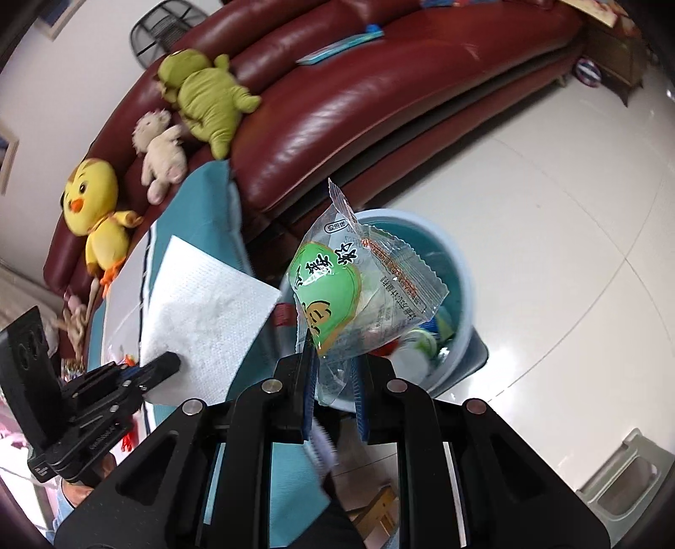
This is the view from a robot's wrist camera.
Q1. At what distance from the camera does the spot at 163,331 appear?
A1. Close to 16.3 cm.

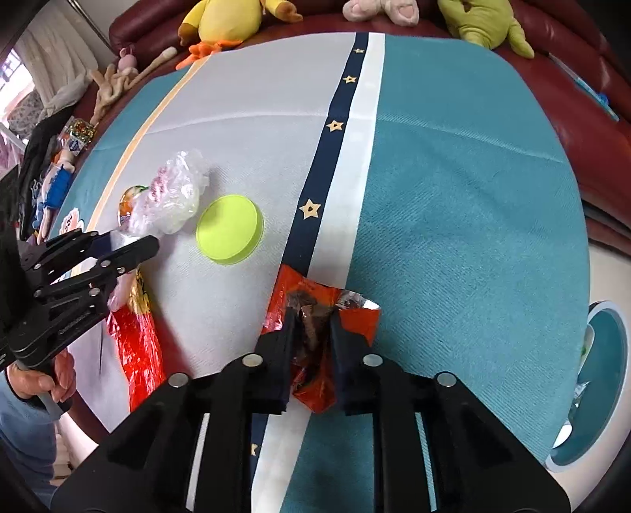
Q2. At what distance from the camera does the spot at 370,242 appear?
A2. Close to 15.7 cm.

